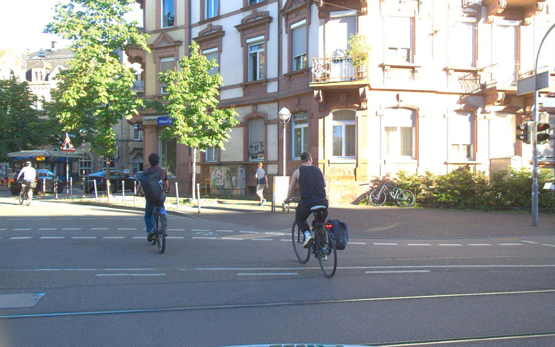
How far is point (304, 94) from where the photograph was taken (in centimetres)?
2001

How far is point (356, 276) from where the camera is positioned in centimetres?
693

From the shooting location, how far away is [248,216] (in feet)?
53.9

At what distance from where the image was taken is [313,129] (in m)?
19.7

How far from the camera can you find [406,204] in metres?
18.1

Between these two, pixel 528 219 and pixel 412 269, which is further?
pixel 528 219

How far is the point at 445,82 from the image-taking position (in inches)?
773

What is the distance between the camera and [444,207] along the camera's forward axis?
57.3 ft

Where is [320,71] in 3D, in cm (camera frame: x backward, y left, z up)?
(-1889, -154, 382)

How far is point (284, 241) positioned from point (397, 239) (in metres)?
3.04

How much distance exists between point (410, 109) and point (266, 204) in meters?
6.97

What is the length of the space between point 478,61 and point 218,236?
1439 centimetres

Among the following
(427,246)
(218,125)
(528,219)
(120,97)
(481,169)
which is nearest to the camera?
(427,246)

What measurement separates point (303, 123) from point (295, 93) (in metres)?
1.40

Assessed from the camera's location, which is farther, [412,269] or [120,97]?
[120,97]

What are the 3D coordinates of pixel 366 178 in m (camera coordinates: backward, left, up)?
(-18.84, -3.39, -0.32)

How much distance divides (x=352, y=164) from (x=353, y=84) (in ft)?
10.1

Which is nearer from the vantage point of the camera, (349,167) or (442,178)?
(442,178)

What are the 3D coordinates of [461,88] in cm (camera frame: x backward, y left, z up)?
(-1968, -756, 330)

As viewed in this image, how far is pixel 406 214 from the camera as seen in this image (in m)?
16.4

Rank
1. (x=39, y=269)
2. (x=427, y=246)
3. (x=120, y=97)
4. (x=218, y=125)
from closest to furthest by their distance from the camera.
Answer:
(x=39, y=269), (x=427, y=246), (x=218, y=125), (x=120, y=97)

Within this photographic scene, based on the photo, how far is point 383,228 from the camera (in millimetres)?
13495

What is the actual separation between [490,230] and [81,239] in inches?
426
